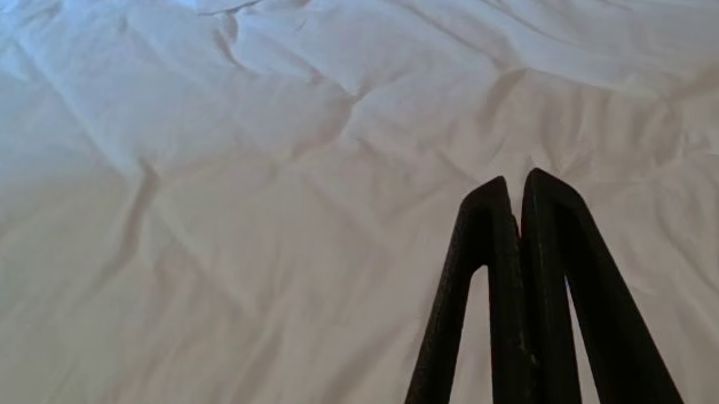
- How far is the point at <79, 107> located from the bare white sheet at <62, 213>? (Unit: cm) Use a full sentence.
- In the real scene, the point at <79, 107> and the bare white sheet at <62, 213> are separated by 15.3 centimetres, point to point.
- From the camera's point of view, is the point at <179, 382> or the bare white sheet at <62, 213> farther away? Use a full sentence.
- Of the bare white sheet at <62, 213> and the point at <179, 382>, the more distant from the viewpoint is the bare white sheet at <62, 213>.
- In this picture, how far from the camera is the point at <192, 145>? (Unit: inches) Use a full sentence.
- The z-distance from the camera to the point at <192, 145> is 26.2 inches.
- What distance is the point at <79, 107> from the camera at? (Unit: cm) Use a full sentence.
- Measured from the camera, the point at <79, 107> is 72.8 centimetres away.
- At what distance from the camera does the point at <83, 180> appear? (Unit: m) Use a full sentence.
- The range from the camera to the point at <83, 180> is 0.644 metres.
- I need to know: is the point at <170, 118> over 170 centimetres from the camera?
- no
